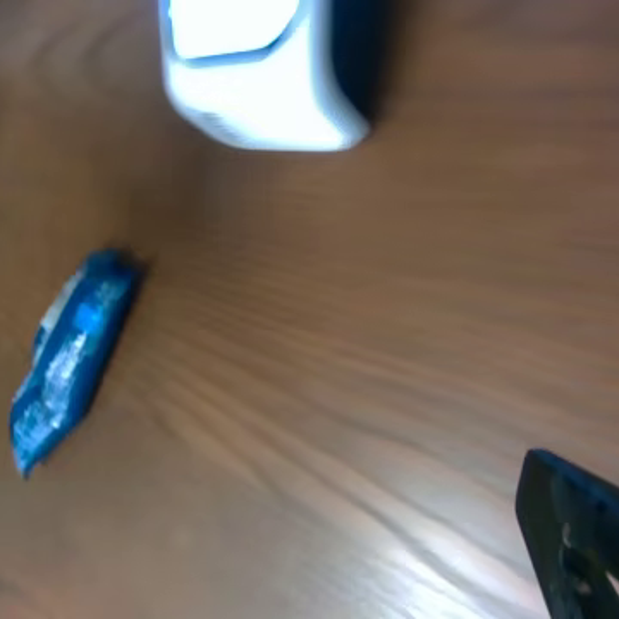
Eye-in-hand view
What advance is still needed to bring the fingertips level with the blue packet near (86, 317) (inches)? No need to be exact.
10 in from the fingertips.
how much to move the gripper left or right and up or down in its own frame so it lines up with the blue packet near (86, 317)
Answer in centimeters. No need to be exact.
It's 10 cm to the left and 9 cm down.
